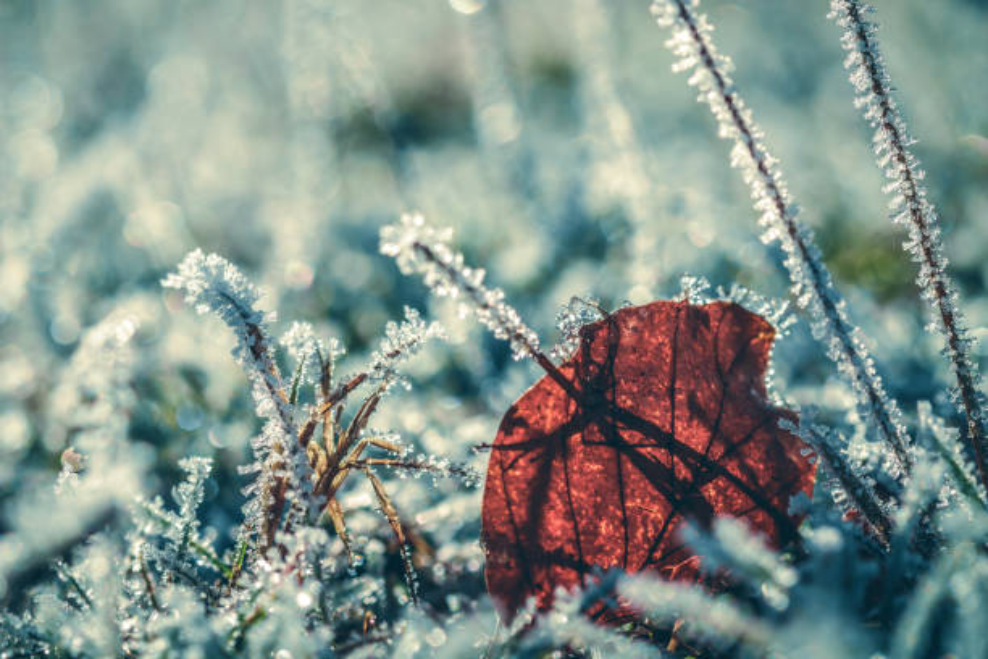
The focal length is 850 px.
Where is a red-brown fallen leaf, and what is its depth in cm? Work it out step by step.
Location: (640, 451)
Endpoints: (488, 558), (772, 338)
Span in the image = sqrt((772 - 488)**2 + (558 - 338)**2) = 359 px
Real span ~ 5.3 cm
Distance from the camera = focal length * real span / span in the image = 850 * 5.3 / 359 = 12.5 cm
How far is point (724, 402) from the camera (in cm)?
12.5
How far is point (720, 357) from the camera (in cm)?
12.6
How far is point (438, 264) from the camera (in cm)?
11.0
